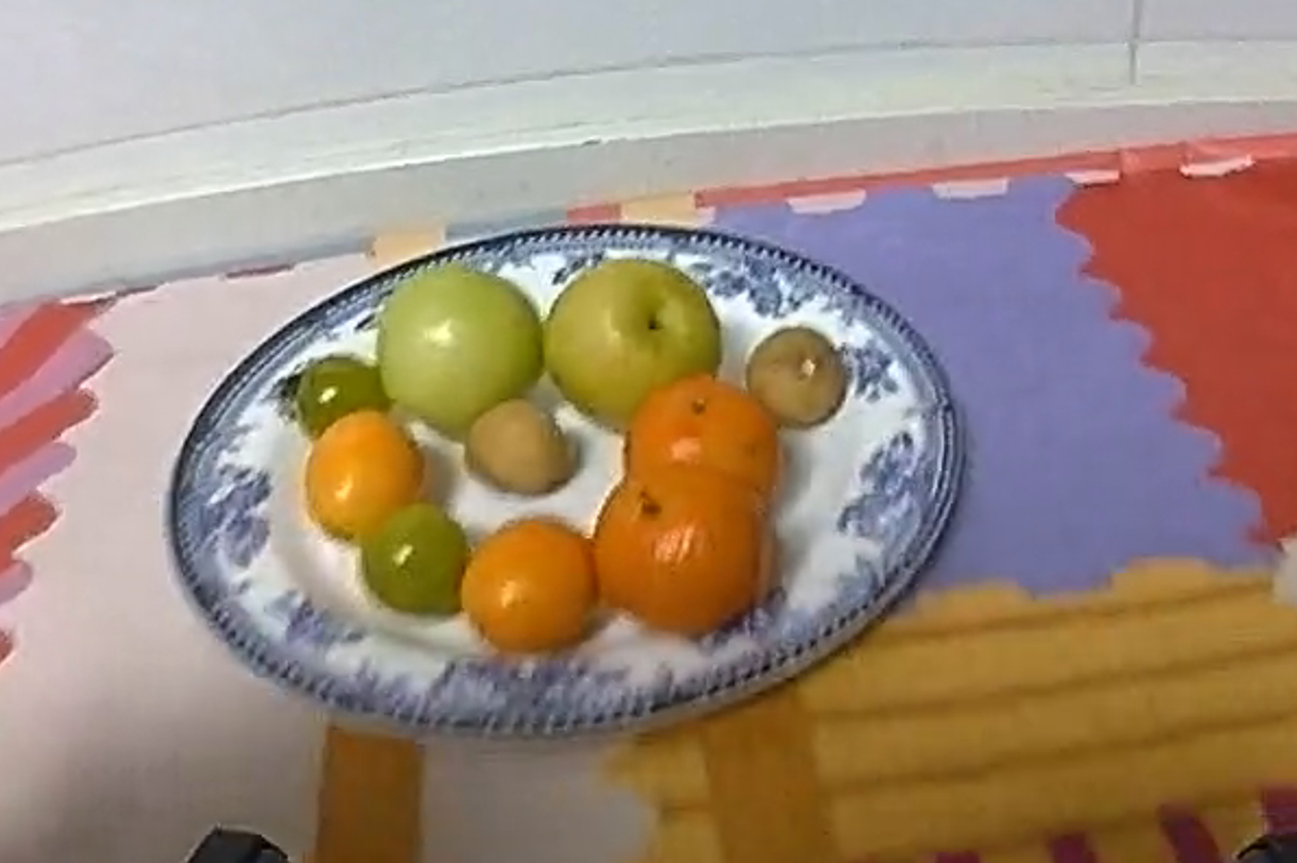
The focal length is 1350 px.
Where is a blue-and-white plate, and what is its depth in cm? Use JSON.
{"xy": [868, 489], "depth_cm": 35.2}
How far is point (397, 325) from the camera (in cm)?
36.7
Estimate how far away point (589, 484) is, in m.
0.368
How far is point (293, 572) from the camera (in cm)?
33.7
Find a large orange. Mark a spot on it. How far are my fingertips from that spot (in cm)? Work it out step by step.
Where the fingertips would meet: at (771, 839), depth ≈ 12.9 cm
Large orange: at (687, 556), depth ≈ 30.0 cm
Ahead = object depth - fingertip depth = 30.0 - 12.9 = 17.1 cm
Right of the fingertips ≈ -1.7 cm
Down from the fingertips ≈ -1.7 cm
Distance = √(ahead² + right² + down²) = √(17.1² + (-1.7)² + (-1.7)²) = 17.3 cm
